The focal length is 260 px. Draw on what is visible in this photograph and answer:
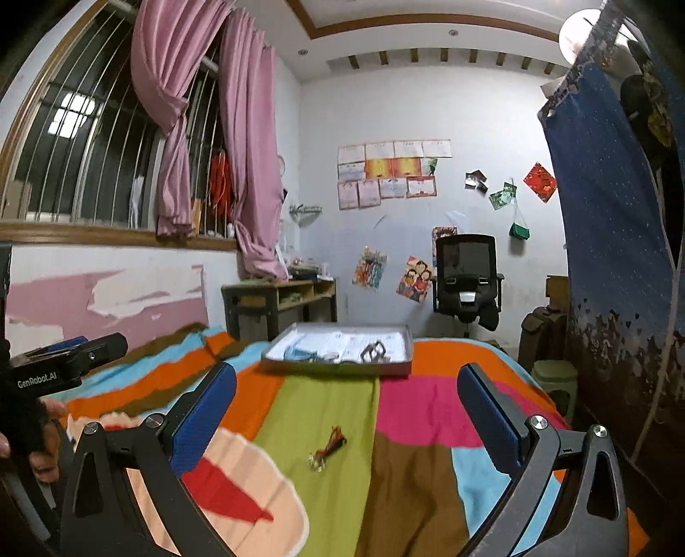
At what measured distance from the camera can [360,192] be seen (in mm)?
2464

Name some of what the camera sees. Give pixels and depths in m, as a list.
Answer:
- grey tray [338,367]: 0.541 m
- green stool [555,377]: 0.833 m
- small tasselled trinket [326,451]: 0.380 m

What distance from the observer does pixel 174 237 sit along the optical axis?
3.738 feet

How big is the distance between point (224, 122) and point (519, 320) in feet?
9.622

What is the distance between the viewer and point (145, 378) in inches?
27.76

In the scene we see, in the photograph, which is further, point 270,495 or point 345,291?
point 345,291

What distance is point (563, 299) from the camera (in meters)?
1.168

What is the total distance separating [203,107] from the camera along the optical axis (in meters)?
1.240

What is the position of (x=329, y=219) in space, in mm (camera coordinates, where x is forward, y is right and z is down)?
(2573, -156, -690)

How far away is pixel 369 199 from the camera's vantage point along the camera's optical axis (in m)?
2.446

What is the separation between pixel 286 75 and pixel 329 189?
62.22 inches

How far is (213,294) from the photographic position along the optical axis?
1443mm

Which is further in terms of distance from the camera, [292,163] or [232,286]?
[292,163]

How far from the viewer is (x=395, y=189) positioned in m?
2.364

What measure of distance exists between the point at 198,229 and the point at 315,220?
1459 millimetres

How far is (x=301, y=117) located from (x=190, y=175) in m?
1.913

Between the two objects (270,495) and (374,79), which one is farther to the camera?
(374,79)

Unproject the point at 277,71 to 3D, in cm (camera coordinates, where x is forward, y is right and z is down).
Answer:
(205.9, -73.0, -234.0)
